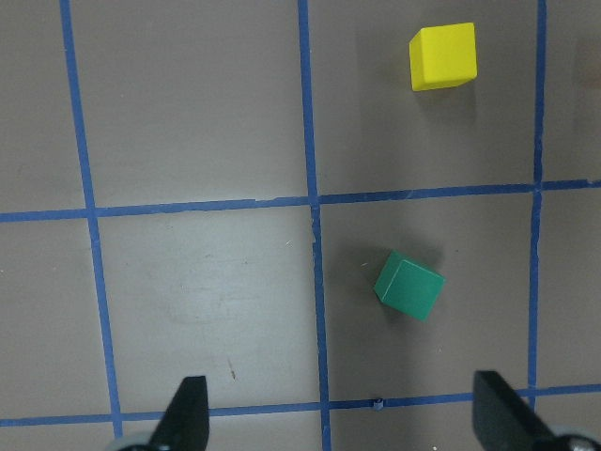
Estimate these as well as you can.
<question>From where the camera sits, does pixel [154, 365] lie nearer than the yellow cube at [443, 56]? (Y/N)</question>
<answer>N</answer>
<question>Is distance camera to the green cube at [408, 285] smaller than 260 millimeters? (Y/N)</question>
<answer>N</answer>
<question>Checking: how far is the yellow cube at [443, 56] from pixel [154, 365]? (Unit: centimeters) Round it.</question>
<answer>45</answer>
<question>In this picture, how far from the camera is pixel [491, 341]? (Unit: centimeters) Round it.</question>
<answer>50</answer>
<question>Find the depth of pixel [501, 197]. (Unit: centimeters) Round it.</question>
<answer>47</answer>
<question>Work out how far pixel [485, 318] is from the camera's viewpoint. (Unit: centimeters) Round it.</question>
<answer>49</answer>
